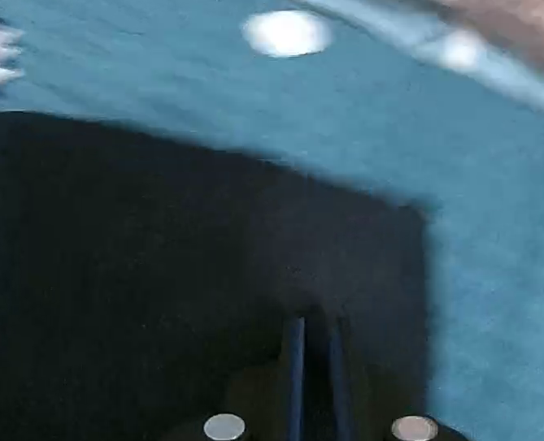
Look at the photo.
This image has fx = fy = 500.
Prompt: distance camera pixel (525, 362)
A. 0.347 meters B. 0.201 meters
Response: B

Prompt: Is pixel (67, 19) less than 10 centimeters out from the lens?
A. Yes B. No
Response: B

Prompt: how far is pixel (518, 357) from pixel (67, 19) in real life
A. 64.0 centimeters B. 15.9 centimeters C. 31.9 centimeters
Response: C

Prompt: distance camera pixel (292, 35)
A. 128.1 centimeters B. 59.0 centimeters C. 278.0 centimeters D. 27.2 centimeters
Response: D

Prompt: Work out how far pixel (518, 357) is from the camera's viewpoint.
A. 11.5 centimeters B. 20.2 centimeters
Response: B

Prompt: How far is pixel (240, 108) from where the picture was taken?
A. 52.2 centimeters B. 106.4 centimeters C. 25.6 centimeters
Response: C

